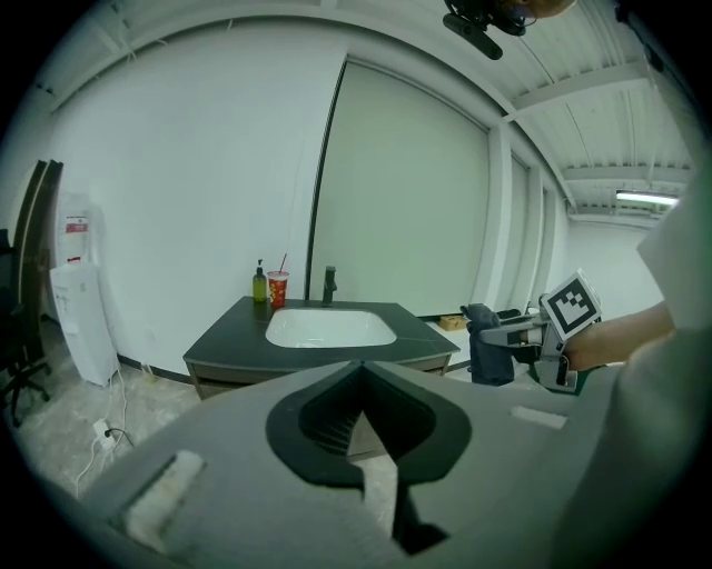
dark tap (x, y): (330, 282)
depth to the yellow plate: No yellow plate visible.
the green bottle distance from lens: 610 millimeters.
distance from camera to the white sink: 668 millimeters.
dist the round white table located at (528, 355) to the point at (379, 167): Not in this picture.
